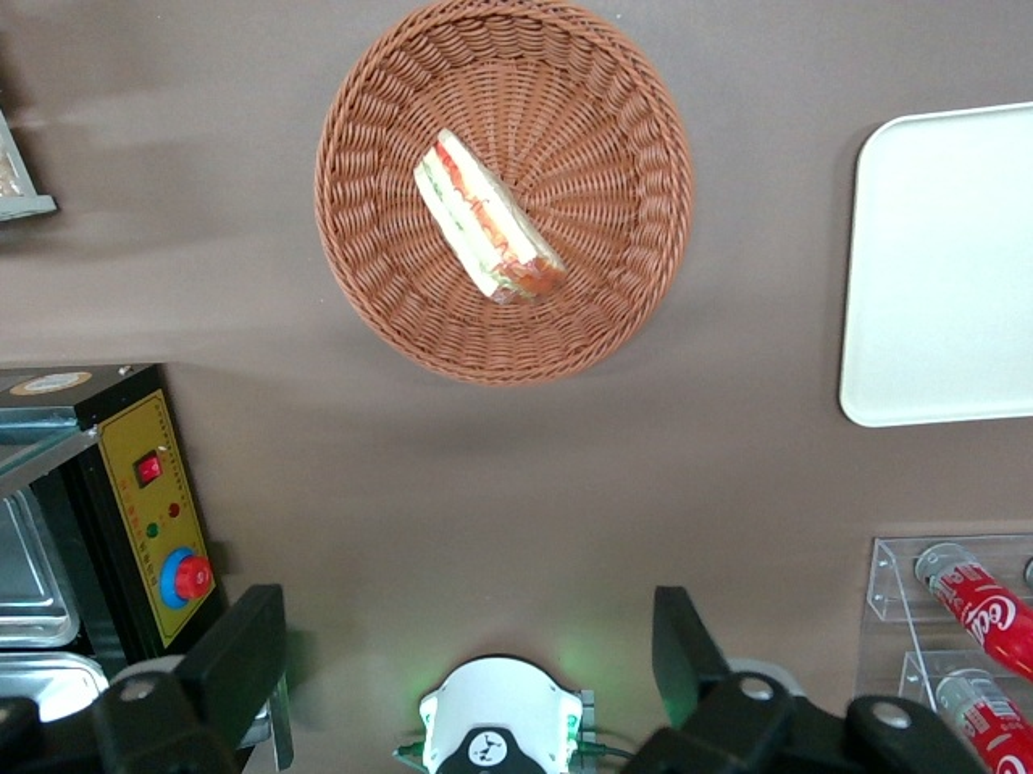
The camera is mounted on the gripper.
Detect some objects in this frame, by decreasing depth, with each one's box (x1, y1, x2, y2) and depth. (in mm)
- clear acrylic rack: [855, 534, 1033, 721], 673 mm
- red soda bottle: [936, 669, 1033, 774], 599 mm
- white tray: [839, 103, 1033, 427], 545 mm
- red soda bottle: [915, 543, 1033, 680], 538 mm
- black yellow toaster oven: [0, 366, 226, 716], 533 mm
- brown wicker basket: [315, 0, 692, 385], 499 mm
- wrapped sandwich: [415, 129, 567, 303], 432 mm

